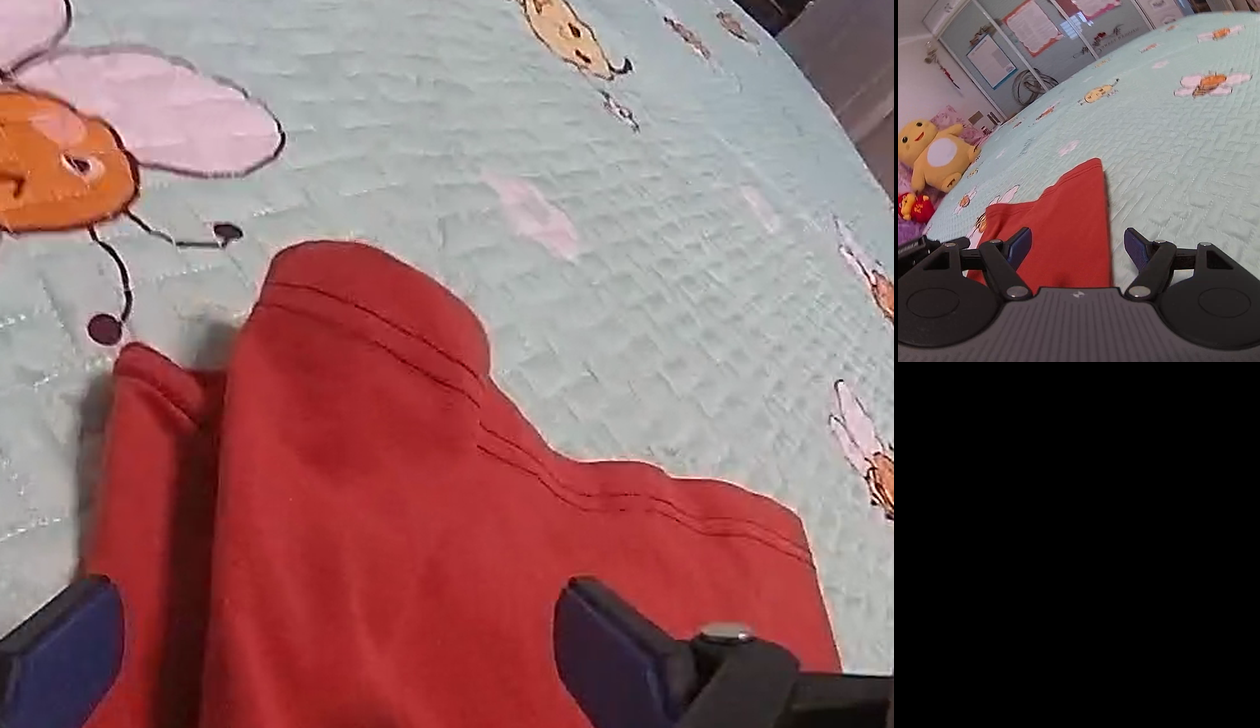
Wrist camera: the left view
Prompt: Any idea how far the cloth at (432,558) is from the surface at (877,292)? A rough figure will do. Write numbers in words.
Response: Seven hundred sixty-six millimetres

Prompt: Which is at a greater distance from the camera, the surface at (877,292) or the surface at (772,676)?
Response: The surface at (877,292)

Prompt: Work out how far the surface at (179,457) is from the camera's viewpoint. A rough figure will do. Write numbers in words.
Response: One hundred eighty-four millimetres

